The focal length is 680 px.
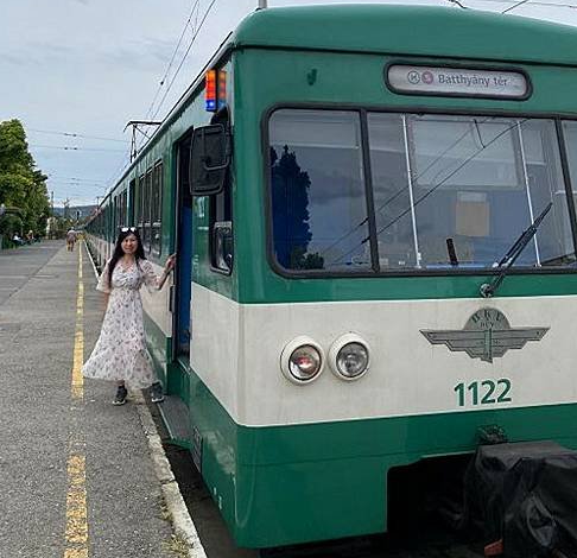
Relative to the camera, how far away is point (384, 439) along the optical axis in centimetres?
310

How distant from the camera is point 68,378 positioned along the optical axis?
8.06 m

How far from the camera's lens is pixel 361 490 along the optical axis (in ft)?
10.1

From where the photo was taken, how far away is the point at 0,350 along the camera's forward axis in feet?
31.8

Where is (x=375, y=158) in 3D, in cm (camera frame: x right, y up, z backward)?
(41, 56, -317)

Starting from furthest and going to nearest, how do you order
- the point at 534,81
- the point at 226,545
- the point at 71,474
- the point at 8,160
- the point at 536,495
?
1. the point at 8,160
2. the point at 71,474
3. the point at 226,545
4. the point at 534,81
5. the point at 536,495

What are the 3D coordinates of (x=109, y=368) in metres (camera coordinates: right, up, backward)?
(-1.67, -0.84, -6.42)

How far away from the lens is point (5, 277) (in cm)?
2314

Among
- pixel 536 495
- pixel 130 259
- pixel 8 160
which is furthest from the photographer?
pixel 8 160

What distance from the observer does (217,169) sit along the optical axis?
316cm

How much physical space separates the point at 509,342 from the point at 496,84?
126cm

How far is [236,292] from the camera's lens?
304 centimetres

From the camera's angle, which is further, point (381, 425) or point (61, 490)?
point (61, 490)

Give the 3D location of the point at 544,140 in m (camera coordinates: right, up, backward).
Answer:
(1.29, 0.70, -3.41)

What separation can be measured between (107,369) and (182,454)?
131cm

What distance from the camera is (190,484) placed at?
493cm

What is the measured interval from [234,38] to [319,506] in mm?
2130

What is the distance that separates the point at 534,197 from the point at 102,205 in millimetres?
24177

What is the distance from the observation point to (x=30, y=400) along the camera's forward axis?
276 inches

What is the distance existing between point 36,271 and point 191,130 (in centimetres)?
2413

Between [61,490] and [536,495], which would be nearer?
[536,495]

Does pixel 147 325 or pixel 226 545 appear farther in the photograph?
pixel 147 325

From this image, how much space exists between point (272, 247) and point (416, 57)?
116 cm
